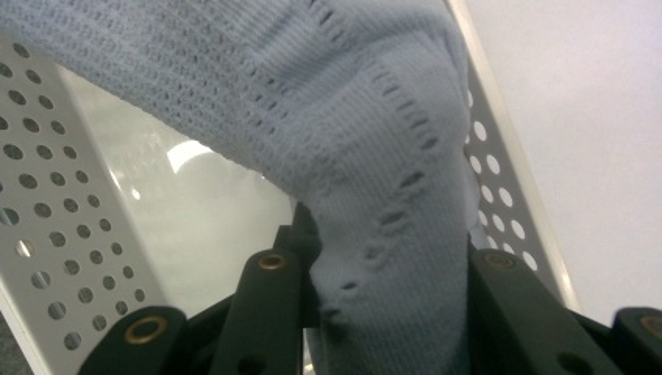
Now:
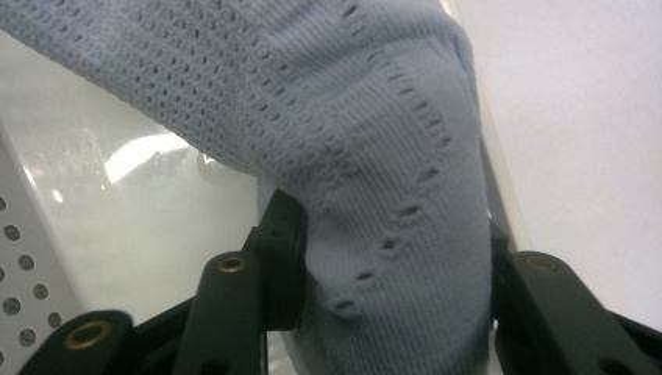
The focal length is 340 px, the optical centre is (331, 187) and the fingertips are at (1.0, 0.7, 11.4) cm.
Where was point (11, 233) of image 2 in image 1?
[105, 226]
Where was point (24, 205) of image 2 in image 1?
[112, 202]
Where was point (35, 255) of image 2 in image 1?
[123, 246]
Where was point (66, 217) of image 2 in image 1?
[144, 214]
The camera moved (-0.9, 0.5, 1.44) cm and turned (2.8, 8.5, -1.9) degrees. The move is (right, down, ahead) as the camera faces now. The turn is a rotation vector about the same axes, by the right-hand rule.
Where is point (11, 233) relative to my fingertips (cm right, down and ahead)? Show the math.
In image 1: (105, 226)
Lens distortion: small
With the camera's turn undone = (105, 226) rotated by (-2.8, -8.5, 1.9) degrees = (20, 239)
Parallax in x = 20 - 11 = 9 px, too small to triangulate
Depth by eye: about 15.4 cm
Right of the camera = (x - centre x) * depth / focal length = (11 - 331) * 15.4 / 340 = -14.5 cm
Down from the camera = (y - centre y) * depth / focal length = (233 - 187) * 15.4 / 340 = 2.1 cm
Offset = (right, down, depth) - fingertips = (-14.5, 2.1, 15.4) - (1.0, 0.7, 11.4) = (-15.5, 1.4, 4.0) cm
Between the fingers? no
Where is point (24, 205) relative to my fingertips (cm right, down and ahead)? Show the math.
In image 1: (112, 202)
Lens distortion: small
With the camera's turn undone = (112, 202) rotated by (-2.8, -8.5, 1.9) degrees = (31, 212)
Parallax in x = 31 - 24 = 7 px, too small to triangulate
Depth by eye: about 16.6 cm
Right of the camera: about -15.2 cm
Down from the camera: about 0.9 cm
Offset = (right, down, depth) - fingertips = (-15.2, 0.9, 16.6) - (1.0, 0.7, 11.4) = (-16.2, 0.2, 5.2) cm
Between the fingers? no
